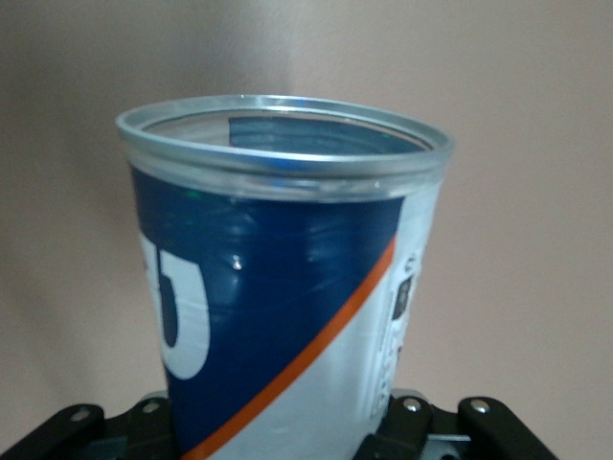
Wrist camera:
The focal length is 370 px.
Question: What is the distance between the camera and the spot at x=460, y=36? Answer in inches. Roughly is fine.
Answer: 9 inches

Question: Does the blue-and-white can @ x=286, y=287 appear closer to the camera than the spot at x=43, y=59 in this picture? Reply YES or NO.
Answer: YES

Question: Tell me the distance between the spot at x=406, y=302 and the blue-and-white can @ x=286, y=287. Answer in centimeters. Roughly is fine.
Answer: 6 centimeters

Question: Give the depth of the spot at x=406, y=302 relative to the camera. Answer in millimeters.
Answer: 135 millimeters

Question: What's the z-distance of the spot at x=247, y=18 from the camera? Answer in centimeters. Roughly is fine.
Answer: 21 centimeters

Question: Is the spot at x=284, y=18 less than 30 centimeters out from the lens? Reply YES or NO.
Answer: YES

